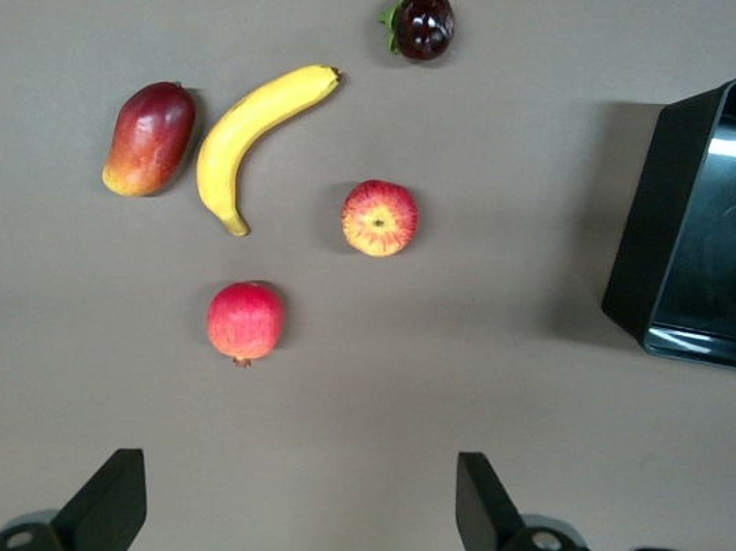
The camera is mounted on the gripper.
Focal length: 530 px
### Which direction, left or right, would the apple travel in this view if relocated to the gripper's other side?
Left

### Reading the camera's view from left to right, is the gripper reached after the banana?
Yes

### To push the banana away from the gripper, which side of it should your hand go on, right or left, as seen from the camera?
Right

